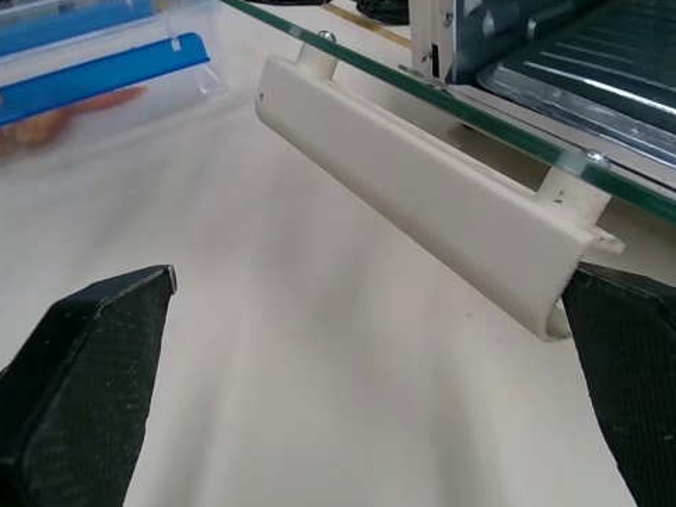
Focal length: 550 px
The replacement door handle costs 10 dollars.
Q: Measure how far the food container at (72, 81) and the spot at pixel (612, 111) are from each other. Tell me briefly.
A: Somewhere around 29.9 cm.
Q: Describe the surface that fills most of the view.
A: It is a plain, smooth white surface.
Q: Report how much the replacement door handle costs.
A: The replacement door handle costs 10 dollars.
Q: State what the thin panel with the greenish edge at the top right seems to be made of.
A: It seems to be made of glass.
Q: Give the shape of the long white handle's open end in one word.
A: Curved
